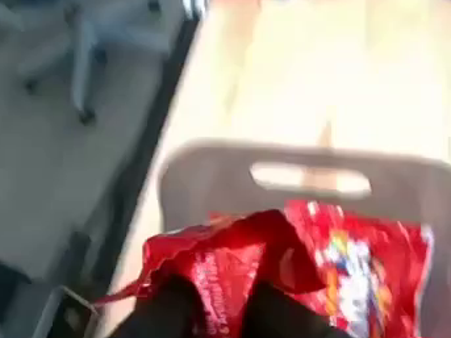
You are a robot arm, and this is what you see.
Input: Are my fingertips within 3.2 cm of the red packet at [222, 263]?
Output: Yes.
